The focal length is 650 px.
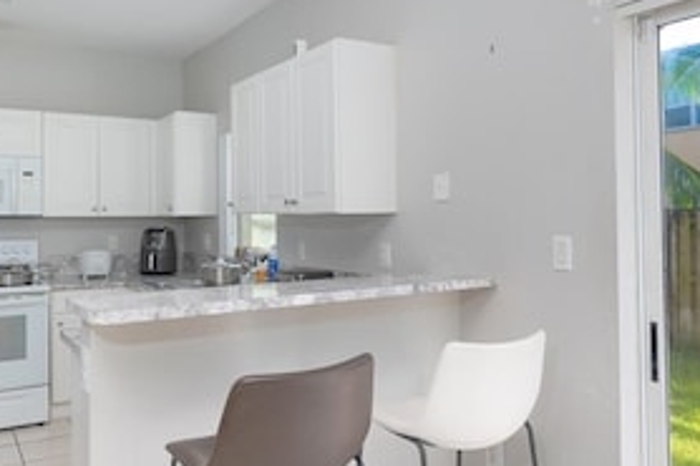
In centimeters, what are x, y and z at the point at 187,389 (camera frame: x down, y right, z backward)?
(49, -52, -209)

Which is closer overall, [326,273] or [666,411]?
[666,411]

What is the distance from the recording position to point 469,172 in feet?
8.69

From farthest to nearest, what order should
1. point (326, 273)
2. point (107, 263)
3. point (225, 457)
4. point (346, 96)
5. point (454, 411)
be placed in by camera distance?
1. point (107, 263)
2. point (326, 273)
3. point (346, 96)
4. point (454, 411)
5. point (225, 457)

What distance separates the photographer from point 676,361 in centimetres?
213

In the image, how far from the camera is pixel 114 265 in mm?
5249

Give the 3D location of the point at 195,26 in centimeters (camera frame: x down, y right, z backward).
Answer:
(-150, -113, -460)

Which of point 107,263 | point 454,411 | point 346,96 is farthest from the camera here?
point 107,263

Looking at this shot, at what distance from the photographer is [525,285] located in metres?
2.43

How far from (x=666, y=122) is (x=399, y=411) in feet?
4.14

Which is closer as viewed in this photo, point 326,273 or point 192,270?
point 326,273

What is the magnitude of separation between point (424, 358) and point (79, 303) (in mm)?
1349

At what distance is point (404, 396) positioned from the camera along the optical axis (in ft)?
8.45

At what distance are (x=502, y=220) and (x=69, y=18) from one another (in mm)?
3413

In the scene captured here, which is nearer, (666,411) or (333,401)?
(333,401)

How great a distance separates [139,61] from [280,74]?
256 centimetres

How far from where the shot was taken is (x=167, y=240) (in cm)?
521

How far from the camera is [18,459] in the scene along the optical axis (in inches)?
147

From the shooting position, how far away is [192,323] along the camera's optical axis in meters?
2.07

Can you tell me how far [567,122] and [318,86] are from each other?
124 cm

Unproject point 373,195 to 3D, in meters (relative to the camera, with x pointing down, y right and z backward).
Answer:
(-0.18, 0.10, -3.05)

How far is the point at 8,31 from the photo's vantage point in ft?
15.1

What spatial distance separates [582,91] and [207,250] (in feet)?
12.0
